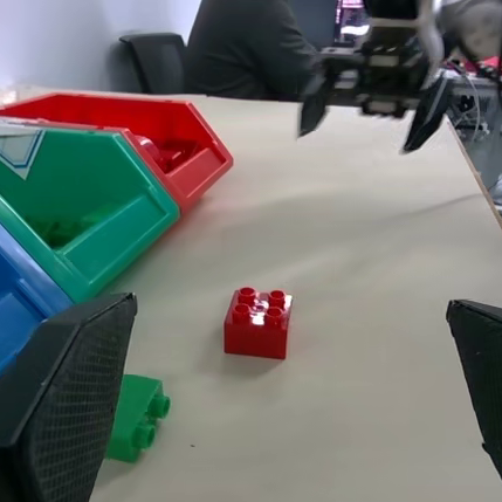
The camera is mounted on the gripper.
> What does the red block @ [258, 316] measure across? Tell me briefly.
roughly 0.031 m
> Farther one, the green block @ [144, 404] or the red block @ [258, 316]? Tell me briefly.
Farther: the red block
